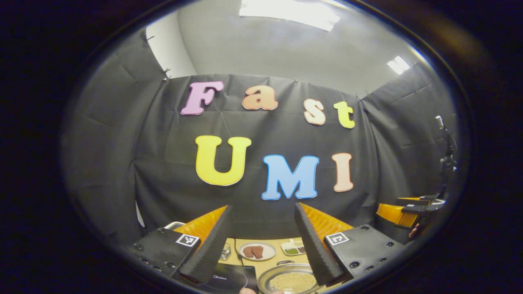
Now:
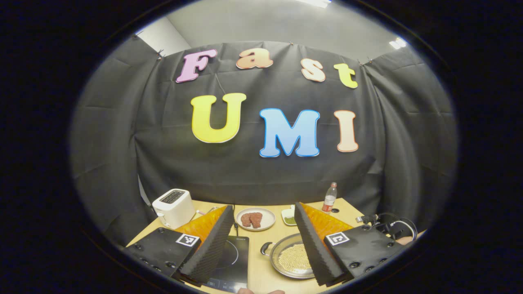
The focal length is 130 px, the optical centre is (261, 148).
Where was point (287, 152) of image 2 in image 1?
[288, 196]
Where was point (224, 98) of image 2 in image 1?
[229, 141]
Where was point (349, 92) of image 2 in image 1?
[346, 132]
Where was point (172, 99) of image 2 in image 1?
[175, 131]
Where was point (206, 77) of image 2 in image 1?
[212, 114]
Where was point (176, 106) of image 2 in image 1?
[179, 140]
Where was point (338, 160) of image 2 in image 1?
[334, 199]
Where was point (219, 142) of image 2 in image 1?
[223, 185]
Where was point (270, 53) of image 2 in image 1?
[275, 93]
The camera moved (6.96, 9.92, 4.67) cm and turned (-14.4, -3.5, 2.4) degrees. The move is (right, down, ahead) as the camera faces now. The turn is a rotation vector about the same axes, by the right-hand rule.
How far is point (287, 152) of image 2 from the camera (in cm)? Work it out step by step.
Same point in image 1: (288, 196)
Lens distortion: too large to triangulate
Depth ~ 76.9 cm
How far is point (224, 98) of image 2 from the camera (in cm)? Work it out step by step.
Same point in image 1: (229, 141)
Lens distortion: too large to triangulate
Depth ~ 71.3 cm
